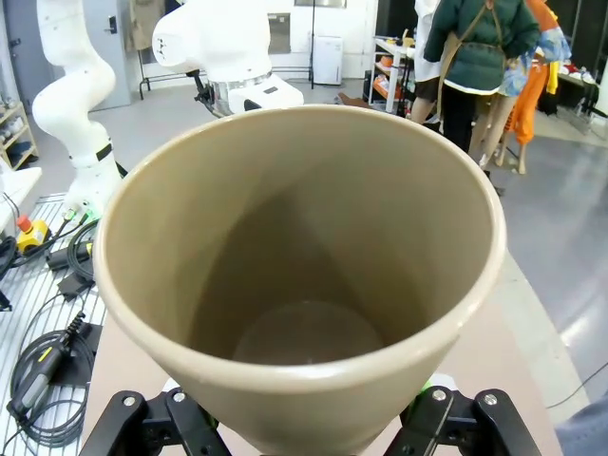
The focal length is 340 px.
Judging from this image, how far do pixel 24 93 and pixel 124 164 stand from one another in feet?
10.156

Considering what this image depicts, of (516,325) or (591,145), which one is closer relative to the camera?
(516,325)

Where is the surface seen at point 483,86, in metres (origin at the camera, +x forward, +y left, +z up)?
(1.481, -0.907, 0.781)

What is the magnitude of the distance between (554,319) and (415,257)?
186.5cm

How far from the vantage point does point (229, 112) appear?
0.413 meters

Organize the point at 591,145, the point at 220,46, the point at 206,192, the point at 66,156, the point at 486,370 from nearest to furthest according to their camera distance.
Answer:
the point at 206,192, the point at 220,46, the point at 486,370, the point at 66,156, the point at 591,145

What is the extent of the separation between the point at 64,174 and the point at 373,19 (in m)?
3.575

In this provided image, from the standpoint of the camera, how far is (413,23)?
3321mm

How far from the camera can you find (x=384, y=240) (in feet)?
0.378

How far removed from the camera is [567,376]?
46.69 inches

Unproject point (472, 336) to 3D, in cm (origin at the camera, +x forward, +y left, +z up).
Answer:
(43.4, -23.5, -13.6)

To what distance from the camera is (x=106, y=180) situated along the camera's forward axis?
75.5cm

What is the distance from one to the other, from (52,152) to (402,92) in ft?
10.878

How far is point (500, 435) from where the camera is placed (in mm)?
71

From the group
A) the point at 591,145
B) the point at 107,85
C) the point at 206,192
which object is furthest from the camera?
the point at 591,145

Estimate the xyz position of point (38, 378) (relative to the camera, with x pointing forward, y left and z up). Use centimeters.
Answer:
(43.9, 46.5, -24.1)

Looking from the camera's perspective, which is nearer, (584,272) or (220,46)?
(220,46)

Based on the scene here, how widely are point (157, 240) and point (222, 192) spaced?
1.04 inches

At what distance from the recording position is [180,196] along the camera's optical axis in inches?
3.72

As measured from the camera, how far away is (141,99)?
3423 mm

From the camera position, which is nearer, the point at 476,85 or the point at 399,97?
the point at 476,85

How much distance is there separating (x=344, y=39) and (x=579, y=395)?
396.5 cm

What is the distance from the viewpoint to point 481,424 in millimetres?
82
